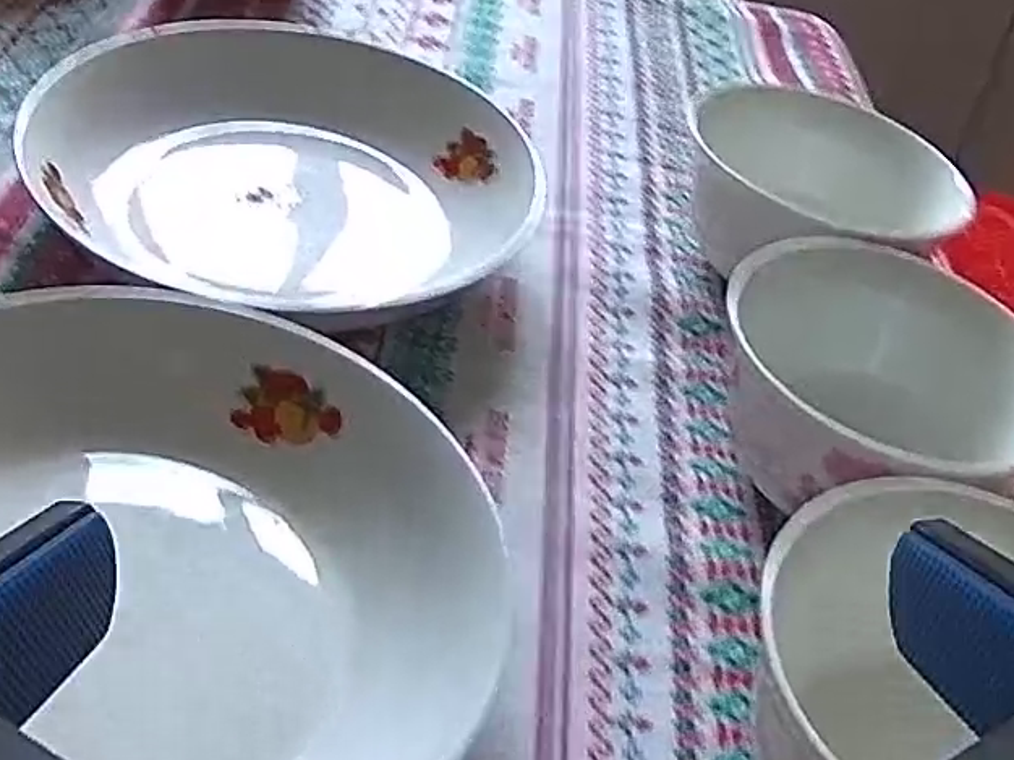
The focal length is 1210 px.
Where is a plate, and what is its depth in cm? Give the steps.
Location: (326, 180)
Edge pixels: (22, 104), (530, 232)
Apparent size = √((530 − 22)² + (232 − 104)²) = 524 px
True size ≈ 18.5 cm
Distance = focal length × true size ÷ apparent size = 1210 × 18.5 ÷ 524 = 42.7 cm
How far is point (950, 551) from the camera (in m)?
0.122
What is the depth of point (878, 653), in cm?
28.4
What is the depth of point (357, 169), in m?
0.459
